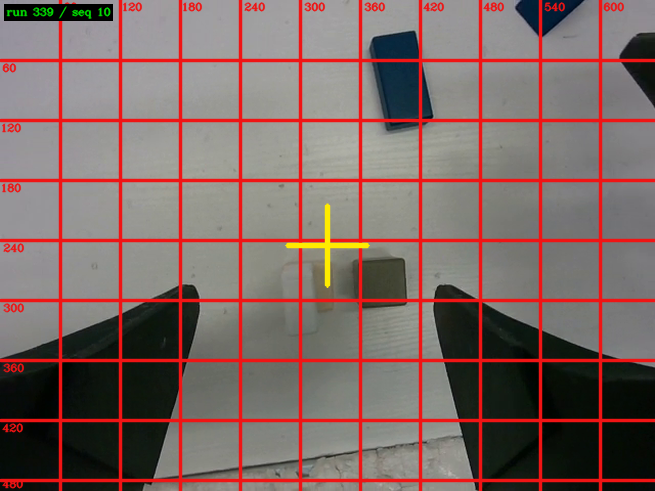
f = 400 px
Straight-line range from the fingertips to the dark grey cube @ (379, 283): 0.10 meters.
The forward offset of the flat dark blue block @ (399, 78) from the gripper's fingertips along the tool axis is 0.18 meters.
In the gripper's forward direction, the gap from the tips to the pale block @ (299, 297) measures 0.03 meters.
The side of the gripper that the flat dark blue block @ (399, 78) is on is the right.
